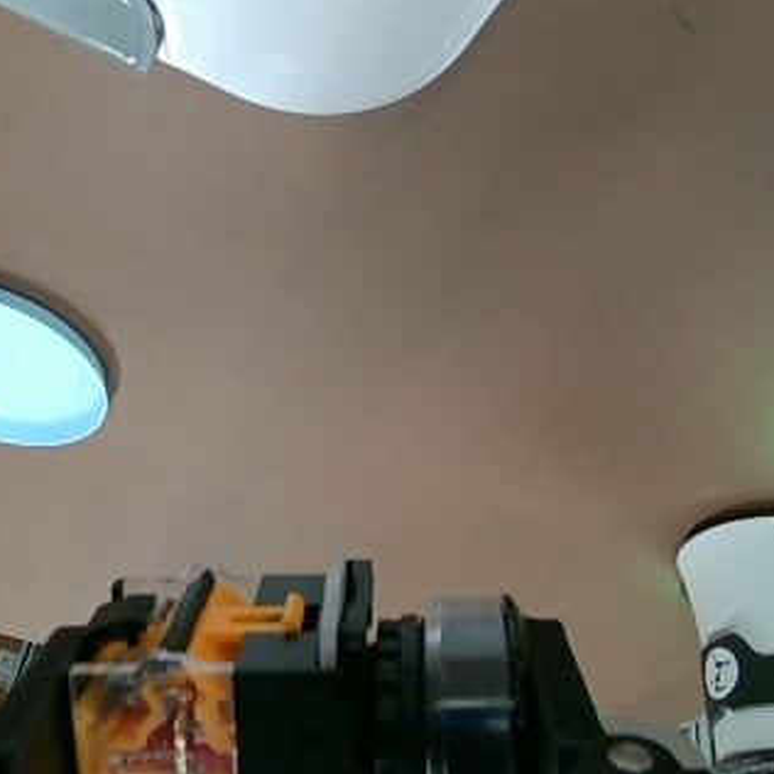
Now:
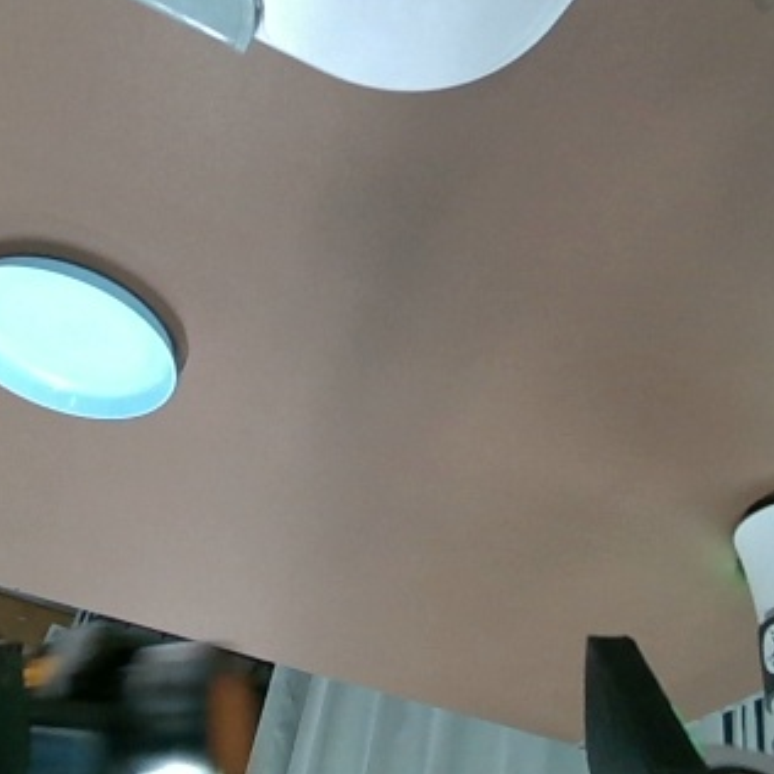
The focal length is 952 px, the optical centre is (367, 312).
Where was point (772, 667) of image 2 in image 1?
[714, 692]
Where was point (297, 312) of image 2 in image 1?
[230, 336]
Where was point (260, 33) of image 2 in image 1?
[162, 53]
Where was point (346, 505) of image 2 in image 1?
[287, 531]
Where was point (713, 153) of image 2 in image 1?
[645, 175]
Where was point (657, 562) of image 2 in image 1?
[602, 585]
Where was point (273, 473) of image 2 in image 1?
[211, 500]
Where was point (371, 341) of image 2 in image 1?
[306, 366]
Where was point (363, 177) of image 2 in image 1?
[293, 199]
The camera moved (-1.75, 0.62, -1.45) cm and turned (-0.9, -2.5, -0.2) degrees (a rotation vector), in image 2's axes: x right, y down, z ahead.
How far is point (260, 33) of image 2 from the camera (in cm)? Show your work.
In image 1: (162, 53)
Lens distortion: small
Without the rotation = (162, 53) rotated by (0.9, 2.5, 0.2) degrees = (205, 38)
Disparity in x = 205 - 260 = -55 px
Pixels from centre = 205 - 367 = -162 px
Depth = (focal length · move right - pixels from centre · move ahead) / disparity = (952 · (-1.75) - (-162) · (-1.45)) / (-55) = (-1666 - 234.9) / (-55) = -1900.9 / (-55) = 34.6 cm
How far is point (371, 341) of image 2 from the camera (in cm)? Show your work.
In image 1: (306, 366)
Lens distortion: small
Without the rotation = (306, 366) rotated by (0.9, 2.5, 0.2) degrees = (347, 351)
Disparity in x = 347 - 371 = -24 px
Pixels from centre = 347 - 367 = -20 px
Depth = (focal length · move right - pixels from centre · move ahead) / disparity = (952 · (-1.75) - (-20) · (-1.45)) / (-24) = (-1666 - 29) / (-24) = -1695 / (-24) = 70.6 cm
